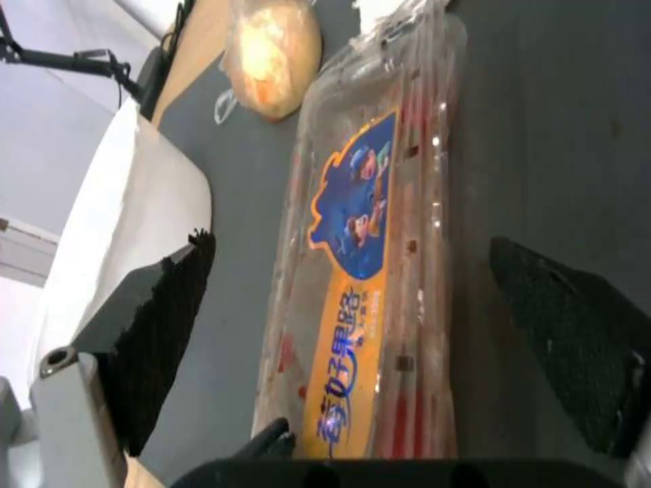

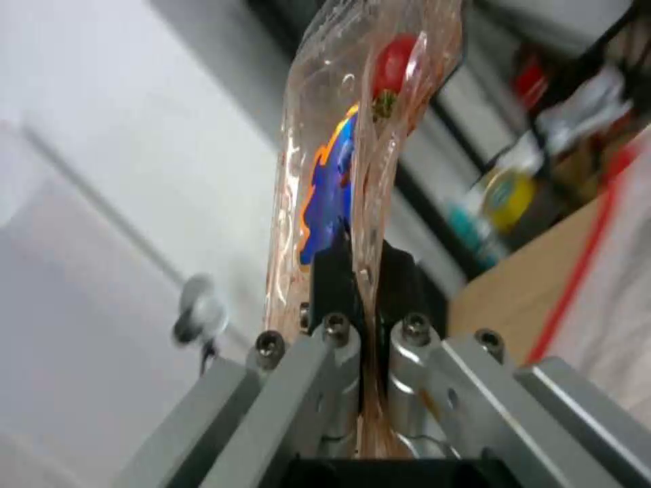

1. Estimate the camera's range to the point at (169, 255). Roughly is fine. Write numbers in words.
Ninety-seven centimetres.
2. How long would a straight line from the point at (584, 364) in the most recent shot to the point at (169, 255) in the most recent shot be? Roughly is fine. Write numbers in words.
Ninety-seven centimetres.
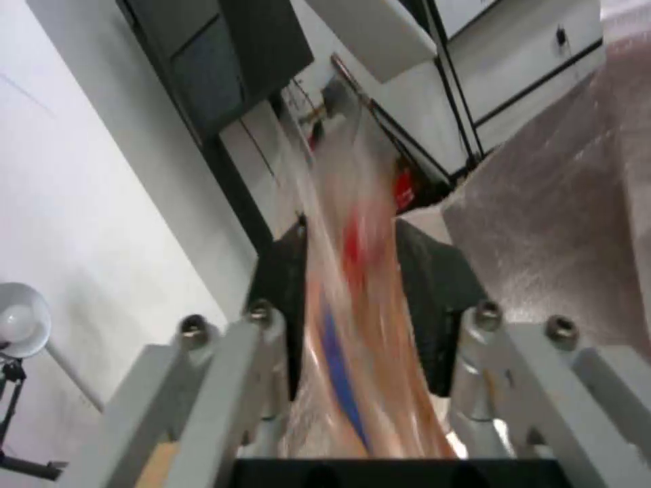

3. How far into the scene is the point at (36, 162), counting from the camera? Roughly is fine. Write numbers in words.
Sixty-nine centimetres.
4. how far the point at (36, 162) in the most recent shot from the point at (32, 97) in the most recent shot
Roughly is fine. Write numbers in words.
Eleven centimetres.
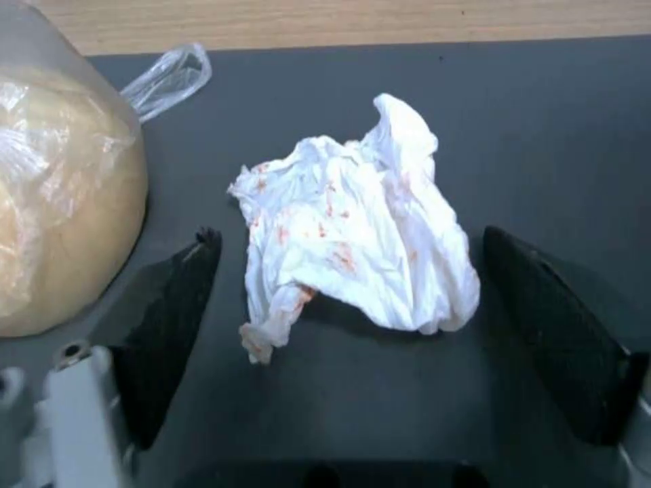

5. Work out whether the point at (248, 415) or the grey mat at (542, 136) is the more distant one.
The grey mat at (542, 136).
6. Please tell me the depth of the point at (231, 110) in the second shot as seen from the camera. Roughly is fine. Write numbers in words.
Sixty-six centimetres.
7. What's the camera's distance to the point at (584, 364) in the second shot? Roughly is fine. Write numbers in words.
Forty centimetres.
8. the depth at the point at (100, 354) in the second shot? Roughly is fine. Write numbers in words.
Ninety-eight centimetres.
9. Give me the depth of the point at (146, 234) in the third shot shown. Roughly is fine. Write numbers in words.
Seventy-one centimetres.
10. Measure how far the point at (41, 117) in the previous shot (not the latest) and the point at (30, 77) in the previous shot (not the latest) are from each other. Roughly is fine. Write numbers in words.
Six centimetres.
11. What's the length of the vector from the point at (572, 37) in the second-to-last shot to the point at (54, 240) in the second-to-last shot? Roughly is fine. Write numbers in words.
Two hundred ninety-four centimetres.
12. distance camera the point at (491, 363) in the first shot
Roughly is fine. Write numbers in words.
Thirteen centimetres.
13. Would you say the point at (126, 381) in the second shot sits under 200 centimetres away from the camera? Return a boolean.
True
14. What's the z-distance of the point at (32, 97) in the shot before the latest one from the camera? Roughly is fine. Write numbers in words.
Sixty-three centimetres.
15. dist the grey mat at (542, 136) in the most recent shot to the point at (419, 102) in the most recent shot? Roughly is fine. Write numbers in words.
Five centimetres.
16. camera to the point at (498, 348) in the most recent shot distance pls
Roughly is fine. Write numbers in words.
Ten centimetres.
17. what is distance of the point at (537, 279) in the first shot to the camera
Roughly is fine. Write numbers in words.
Nine centimetres.
